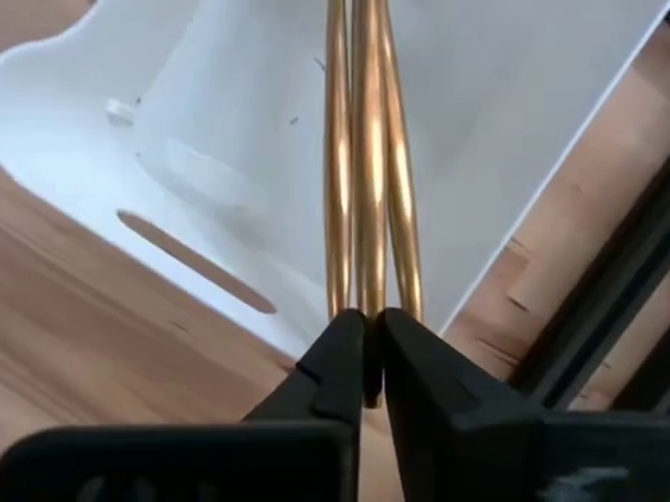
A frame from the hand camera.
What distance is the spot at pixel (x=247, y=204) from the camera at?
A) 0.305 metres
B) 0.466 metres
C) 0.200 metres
C)
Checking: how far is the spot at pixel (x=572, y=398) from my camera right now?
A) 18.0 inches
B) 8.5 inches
B)
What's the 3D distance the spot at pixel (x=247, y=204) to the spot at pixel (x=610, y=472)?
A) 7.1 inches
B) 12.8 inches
A)
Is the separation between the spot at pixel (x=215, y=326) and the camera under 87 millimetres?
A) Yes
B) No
B)
